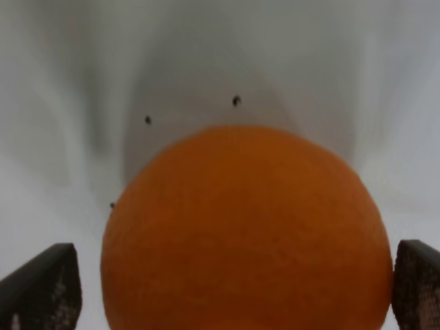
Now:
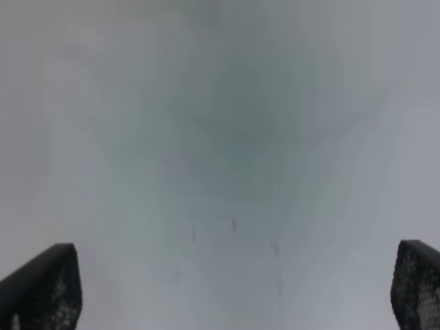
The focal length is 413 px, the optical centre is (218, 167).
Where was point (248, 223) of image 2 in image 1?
[265, 106]
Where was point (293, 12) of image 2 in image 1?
out of view
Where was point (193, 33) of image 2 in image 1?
out of view
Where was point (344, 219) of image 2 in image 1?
out of view
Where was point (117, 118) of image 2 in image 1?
out of view
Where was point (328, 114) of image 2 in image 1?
out of view
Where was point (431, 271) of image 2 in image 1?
on the gripper
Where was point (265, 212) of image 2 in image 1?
[308, 80]
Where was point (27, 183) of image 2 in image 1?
out of view
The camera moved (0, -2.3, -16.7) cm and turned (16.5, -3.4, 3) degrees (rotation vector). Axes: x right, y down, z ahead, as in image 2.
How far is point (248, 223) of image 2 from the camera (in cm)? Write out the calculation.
In image 1: (265, 106)
Lens distortion: small
With the camera's turn undone = (265, 106) rotated by (-16.5, 3.4, -3) degrees = (290, 223)
Shift in x = 290 - 248 = 42 px
Pixels from centre = 290 - 218 = 72 px
Depth = (focal length * move right - pixels from centre * move ahead) / shift = (413 * 0 - 72 * (-16.7)) / 42 = (0 - (-1202.4)) / 42 = 1202.4 / 42 = 28.6 cm
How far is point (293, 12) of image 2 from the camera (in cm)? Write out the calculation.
In image 1: out of view, so can't triangulate
Depth ≈ 27.8 cm
